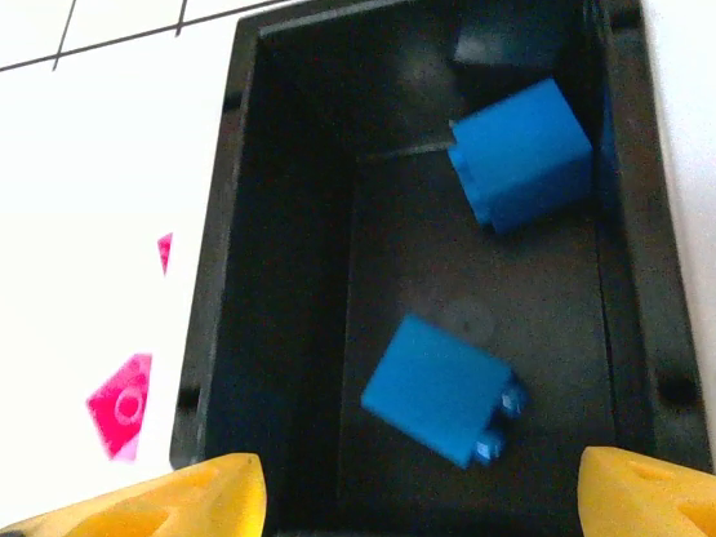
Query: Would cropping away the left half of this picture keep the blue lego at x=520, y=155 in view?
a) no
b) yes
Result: b
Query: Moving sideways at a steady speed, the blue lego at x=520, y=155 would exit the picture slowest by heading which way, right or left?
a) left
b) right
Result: a
